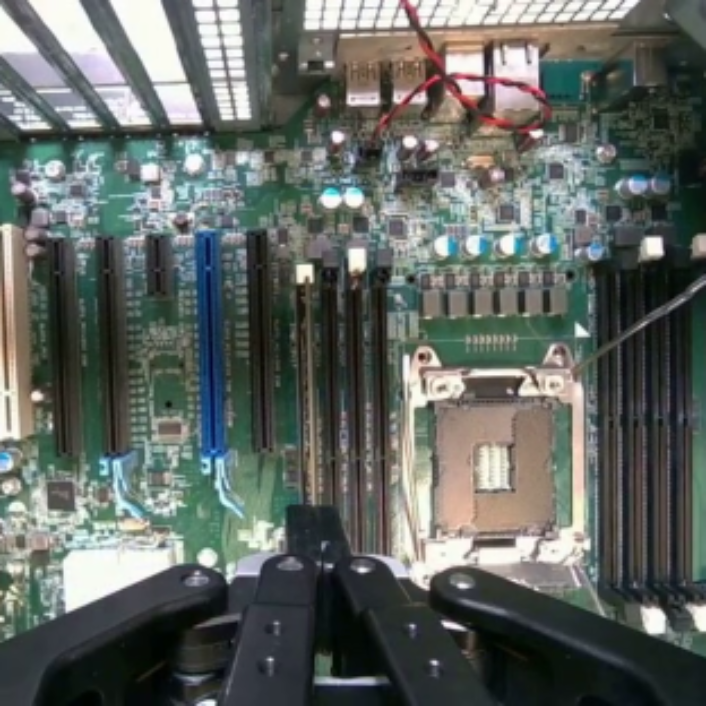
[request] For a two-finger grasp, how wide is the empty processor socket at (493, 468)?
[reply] The real-world width of the empty processor socket at (493, 468) is close to 0.049m.
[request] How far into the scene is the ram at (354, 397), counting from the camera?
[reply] In this image, the depth of the ram at (354, 397) is roughly 0.238m.
